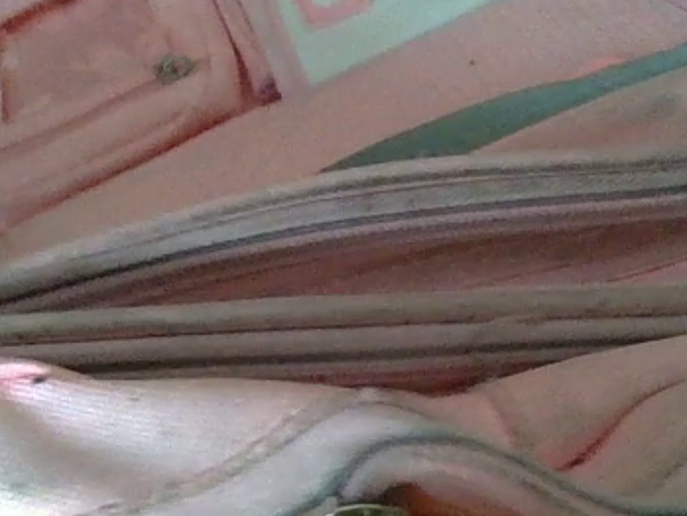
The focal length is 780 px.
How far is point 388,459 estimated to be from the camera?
0.09m

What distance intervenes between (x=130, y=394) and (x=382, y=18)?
0.20 m

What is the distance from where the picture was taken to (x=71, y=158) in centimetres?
26.1

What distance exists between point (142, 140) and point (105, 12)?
0.07 metres

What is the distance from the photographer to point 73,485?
0.09 metres

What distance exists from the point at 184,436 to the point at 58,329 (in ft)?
0.10

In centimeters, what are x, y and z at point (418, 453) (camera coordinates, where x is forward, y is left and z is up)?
(8.8, -0.9, -2.3)

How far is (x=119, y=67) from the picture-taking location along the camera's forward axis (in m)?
0.28

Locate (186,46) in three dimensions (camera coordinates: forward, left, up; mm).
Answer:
(283, 55, 74)

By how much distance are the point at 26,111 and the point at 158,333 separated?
0.641 ft

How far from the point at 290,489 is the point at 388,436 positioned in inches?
0.52

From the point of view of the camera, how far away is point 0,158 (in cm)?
26.5

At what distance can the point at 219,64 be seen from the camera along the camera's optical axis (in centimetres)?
27.6

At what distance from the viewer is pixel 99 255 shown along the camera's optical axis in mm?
132

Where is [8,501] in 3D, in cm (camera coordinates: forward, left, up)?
(9.3, 4.1, -3.0)

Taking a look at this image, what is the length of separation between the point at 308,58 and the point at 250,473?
20.1 centimetres

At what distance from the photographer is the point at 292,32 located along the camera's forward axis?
0.28 m

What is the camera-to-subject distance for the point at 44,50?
29.9 cm
